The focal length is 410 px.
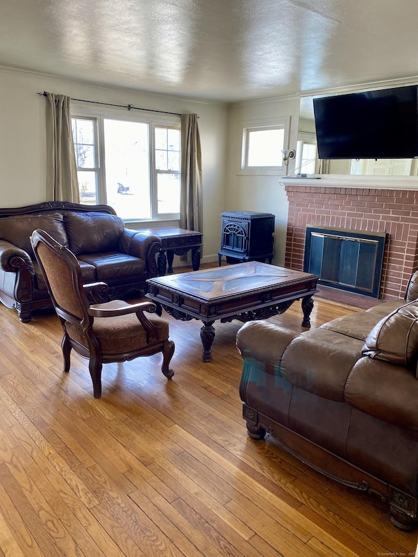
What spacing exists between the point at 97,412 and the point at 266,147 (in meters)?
4.86

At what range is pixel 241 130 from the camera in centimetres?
641

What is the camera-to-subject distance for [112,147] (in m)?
5.50

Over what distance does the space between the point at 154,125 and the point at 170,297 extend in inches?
133

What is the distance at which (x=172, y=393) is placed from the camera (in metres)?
2.73

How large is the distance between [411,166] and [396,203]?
562 mm

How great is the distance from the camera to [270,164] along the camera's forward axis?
615cm

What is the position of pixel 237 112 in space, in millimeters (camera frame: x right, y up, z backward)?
(440, 2569, -6422)

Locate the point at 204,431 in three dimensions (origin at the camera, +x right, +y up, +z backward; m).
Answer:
(-0.03, -0.86, -2.32)

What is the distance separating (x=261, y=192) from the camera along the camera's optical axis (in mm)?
6262

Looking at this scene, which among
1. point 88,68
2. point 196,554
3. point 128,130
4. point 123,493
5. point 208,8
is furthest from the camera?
point 128,130

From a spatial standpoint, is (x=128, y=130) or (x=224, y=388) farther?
(x=128, y=130)

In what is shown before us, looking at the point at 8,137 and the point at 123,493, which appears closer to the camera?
the point at 123,493

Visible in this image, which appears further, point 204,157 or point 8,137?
point 204,157

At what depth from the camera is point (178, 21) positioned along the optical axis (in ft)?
9.50

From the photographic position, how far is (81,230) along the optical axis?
15.6 ft

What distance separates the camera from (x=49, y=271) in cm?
259

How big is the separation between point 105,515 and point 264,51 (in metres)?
3.60

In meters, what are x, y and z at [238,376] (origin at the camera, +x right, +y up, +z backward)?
(0.21, -0.71, -3.01)

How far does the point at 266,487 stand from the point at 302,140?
4.84m

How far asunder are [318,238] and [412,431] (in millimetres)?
4113

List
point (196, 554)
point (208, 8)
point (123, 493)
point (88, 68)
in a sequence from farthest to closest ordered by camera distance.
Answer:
point (88, 68)
point (208, 8)
point (123, 493)
point (196, 554)

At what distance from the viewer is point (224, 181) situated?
22.3 feet
